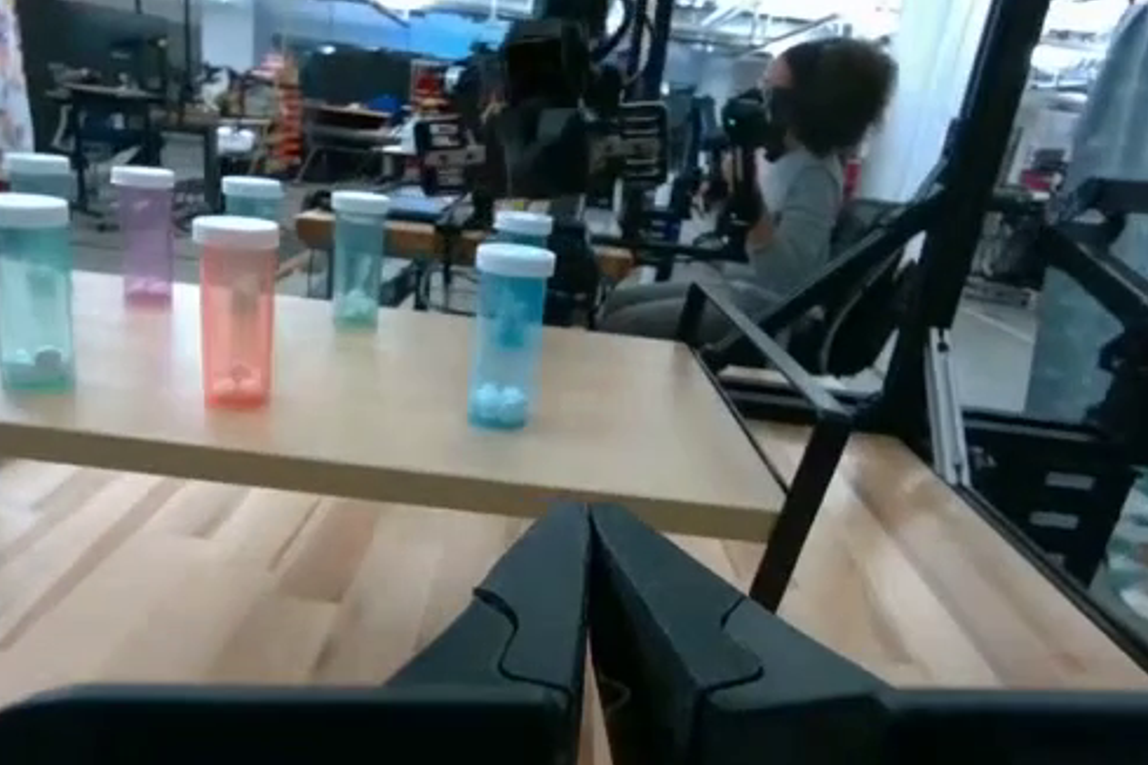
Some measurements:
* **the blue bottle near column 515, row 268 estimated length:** 6.5 centimetres
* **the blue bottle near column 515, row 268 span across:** 2.3 centimetres
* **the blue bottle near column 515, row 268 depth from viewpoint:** 25.3 centimetres
